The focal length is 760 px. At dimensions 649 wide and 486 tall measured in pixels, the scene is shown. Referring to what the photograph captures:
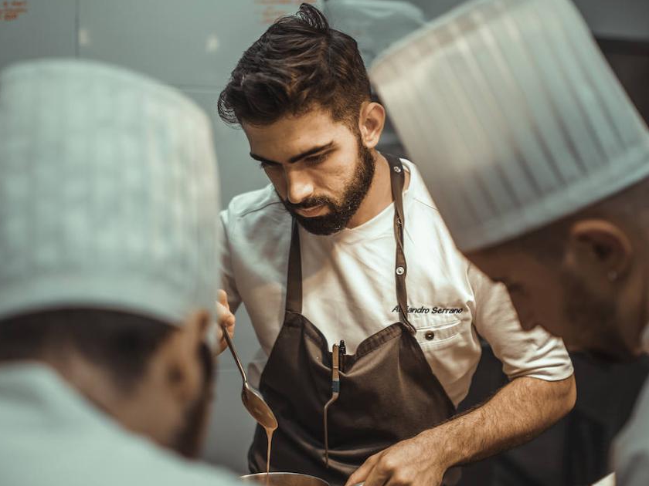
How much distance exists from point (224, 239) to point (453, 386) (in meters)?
0.65

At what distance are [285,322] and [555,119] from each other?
95 centimetres

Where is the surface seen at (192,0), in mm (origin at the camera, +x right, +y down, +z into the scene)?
(-447, -825, 2568)

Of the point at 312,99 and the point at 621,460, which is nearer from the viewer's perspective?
the point at 621,460

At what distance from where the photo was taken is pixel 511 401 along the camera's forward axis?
1.60m

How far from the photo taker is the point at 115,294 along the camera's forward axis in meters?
0.66

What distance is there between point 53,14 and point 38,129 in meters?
2.00

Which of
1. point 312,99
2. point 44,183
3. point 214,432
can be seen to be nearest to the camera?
point 44,183

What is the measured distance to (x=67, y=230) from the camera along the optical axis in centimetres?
67

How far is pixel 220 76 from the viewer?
262 cm

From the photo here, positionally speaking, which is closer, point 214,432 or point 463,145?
point 463,145

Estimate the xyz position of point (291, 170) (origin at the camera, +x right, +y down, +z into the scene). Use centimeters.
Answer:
(-7, -15, 159)

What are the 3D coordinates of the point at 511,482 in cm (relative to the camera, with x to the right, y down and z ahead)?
(84, 108, 339)

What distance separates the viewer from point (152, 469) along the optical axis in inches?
22.3

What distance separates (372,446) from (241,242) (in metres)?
0.57

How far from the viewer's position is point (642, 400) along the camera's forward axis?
2.56 feet

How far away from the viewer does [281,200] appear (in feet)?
5.77

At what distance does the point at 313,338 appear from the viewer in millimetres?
1678

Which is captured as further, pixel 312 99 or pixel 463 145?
pixel 312 99

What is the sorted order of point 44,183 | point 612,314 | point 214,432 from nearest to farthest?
1. point 44,183
2. point 612,314
3. point 214,432

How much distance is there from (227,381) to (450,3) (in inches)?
83.5

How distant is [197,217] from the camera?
2.43 ft

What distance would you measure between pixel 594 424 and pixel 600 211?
8.13 feet
